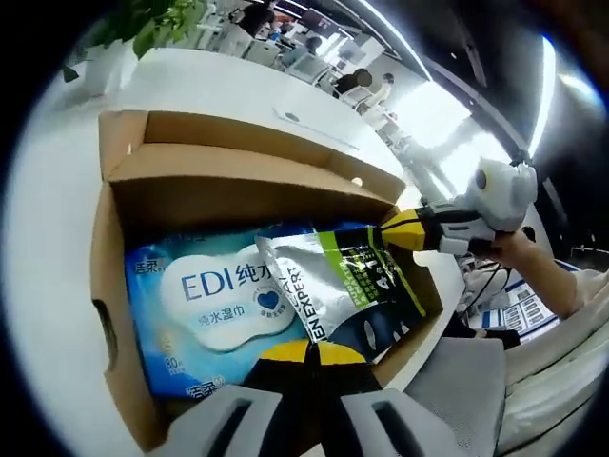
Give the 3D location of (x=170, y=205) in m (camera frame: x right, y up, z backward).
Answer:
(-0.089, 0.027, -0.100)

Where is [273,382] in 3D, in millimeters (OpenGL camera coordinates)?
(-16, -53, -66)

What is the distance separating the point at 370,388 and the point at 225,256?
0.129 meters

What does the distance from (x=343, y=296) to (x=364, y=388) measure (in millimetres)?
95

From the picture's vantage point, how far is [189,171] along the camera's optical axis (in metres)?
0.094

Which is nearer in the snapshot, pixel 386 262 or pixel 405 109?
pixel 386 262

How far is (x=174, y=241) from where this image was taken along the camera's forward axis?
12.1cm

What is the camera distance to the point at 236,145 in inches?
8.75

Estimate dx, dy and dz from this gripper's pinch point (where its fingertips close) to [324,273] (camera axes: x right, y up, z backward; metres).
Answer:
(0.011, 0.030, -0.034)

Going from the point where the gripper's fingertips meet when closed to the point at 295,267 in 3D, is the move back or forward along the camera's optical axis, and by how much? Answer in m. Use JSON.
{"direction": "forward", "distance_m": 0.024}

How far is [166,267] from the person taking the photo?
11.2 cm

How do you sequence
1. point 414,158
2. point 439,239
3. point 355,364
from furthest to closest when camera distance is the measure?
point 414,158
point 439,239
point 355,364

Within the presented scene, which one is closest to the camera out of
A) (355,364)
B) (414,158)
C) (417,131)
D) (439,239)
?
(355,364)

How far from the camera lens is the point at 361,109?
272.8 centimetres

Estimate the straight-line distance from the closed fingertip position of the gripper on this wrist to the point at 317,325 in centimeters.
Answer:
0.5

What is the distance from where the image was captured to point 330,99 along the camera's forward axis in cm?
81.2

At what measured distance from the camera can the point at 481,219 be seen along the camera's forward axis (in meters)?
0.165

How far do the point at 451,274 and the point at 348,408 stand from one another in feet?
2.375

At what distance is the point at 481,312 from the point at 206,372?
2.164 metres

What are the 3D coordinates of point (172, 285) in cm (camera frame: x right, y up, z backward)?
(-9.5, -2.5, -10.9)

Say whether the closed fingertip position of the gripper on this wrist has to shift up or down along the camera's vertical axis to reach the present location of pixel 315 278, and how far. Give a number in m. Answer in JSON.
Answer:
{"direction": "up", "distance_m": 0.028}

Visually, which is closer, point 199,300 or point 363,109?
point 199,300

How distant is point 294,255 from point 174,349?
0.365ft

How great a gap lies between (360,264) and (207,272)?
132mm

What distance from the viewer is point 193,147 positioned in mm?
174

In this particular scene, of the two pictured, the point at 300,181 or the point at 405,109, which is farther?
the point at 405,109

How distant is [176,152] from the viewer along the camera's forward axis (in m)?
0.134
